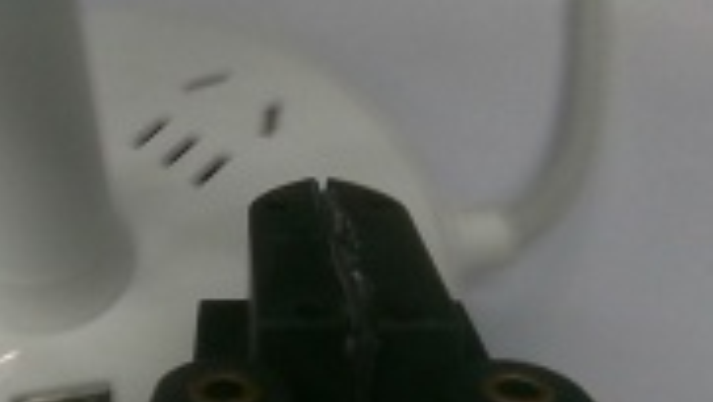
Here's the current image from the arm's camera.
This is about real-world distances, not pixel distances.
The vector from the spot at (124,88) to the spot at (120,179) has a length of 2.1 centimetres.
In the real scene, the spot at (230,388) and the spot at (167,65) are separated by 8.8 centimetres, point to point.
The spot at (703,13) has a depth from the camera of 21.9 centimetres.
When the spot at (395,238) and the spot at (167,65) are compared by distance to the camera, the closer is the spot at (395,238).
